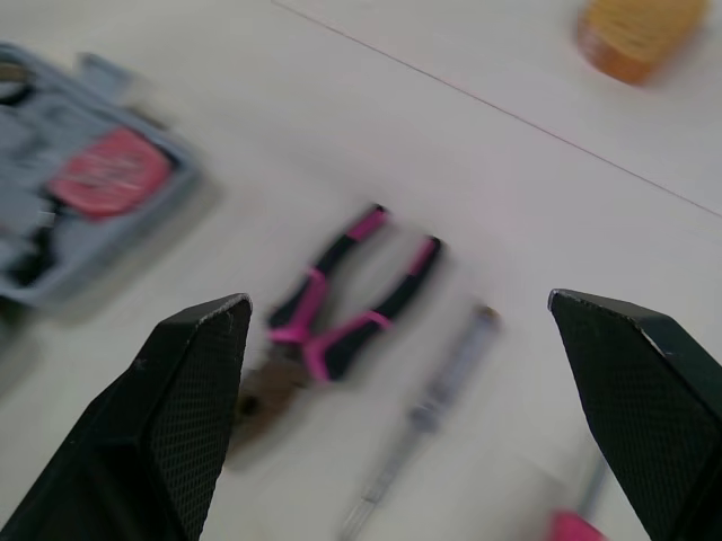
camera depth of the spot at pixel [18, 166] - 26.7cm
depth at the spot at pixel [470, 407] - 20.6cm
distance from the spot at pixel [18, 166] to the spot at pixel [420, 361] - 26.6cm
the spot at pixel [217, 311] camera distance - 8.4cm
